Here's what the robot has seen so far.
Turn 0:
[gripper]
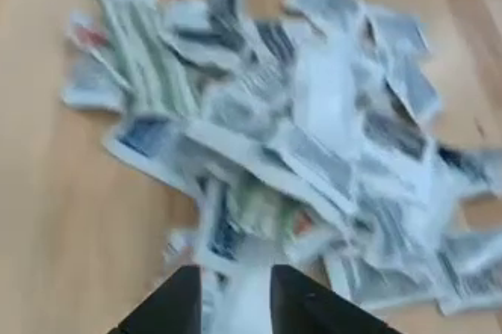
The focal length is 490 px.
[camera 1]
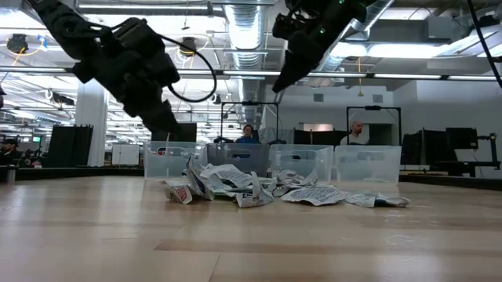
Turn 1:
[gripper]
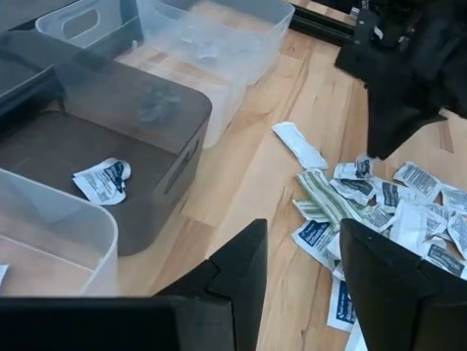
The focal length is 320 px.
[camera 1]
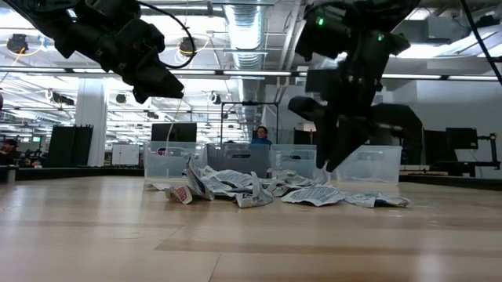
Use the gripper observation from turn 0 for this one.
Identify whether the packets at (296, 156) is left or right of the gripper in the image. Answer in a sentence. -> The answer is right.
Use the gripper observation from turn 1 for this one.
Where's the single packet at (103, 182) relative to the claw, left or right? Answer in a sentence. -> That's left.
